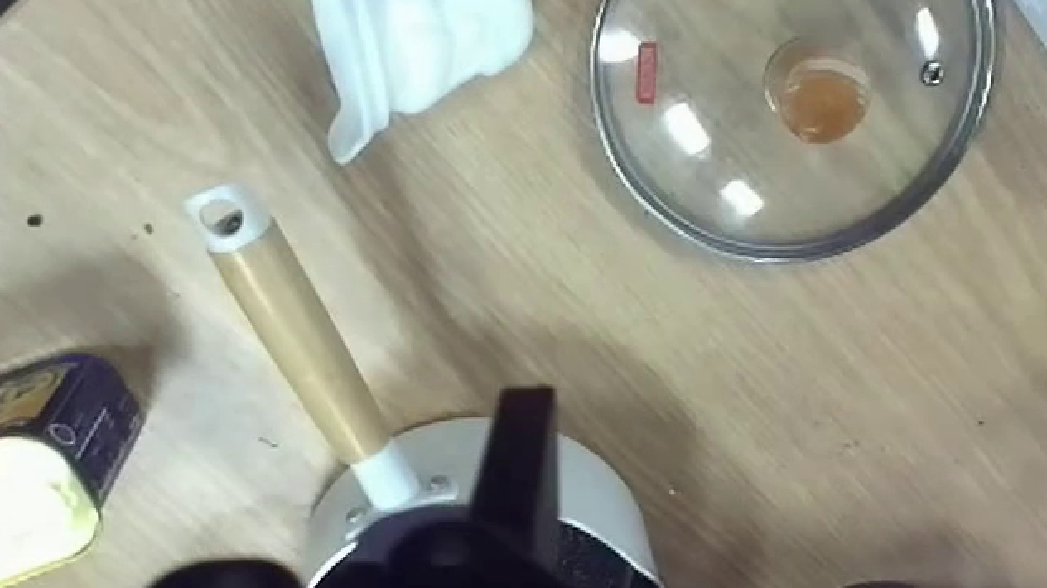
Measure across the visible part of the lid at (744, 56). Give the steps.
True size ≈ 17.3 cm
Edges: (592, 56), (994, 56)
Apparent size = 994 - 592 = 402 px
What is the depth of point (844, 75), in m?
0.460
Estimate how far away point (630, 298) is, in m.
0.554
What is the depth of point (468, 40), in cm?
44.9
